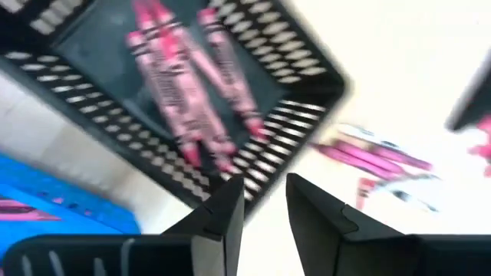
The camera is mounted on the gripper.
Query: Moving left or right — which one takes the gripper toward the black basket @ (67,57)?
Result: Left
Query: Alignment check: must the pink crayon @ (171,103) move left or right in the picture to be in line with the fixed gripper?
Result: Right
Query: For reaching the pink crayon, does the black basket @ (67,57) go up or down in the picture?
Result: Down
